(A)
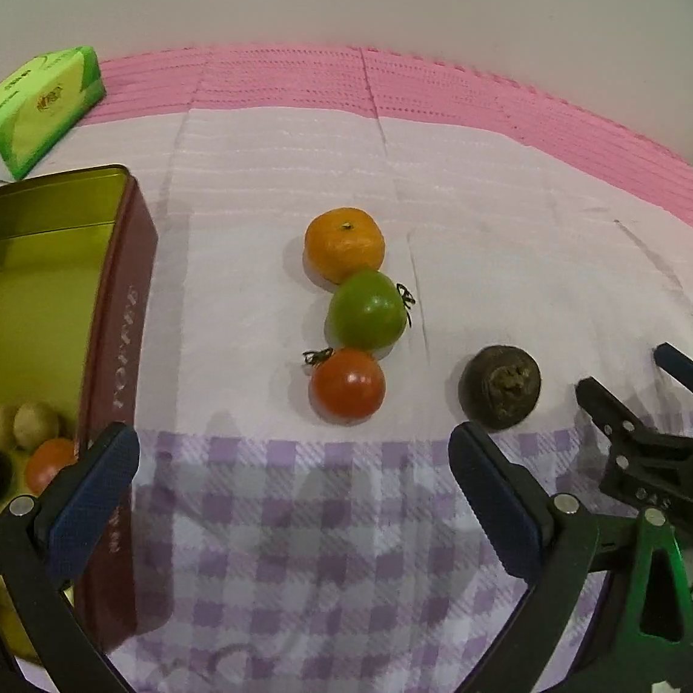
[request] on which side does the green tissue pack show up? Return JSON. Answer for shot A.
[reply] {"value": "left"}
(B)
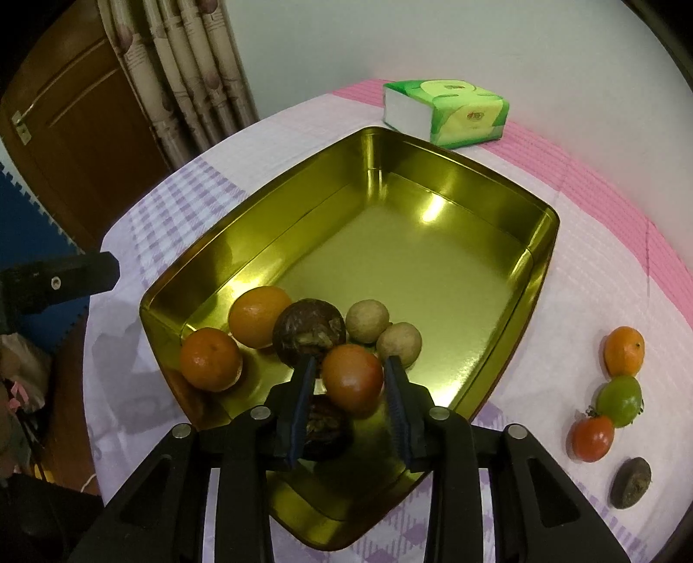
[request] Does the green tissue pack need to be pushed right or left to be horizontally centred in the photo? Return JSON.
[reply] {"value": "left"}
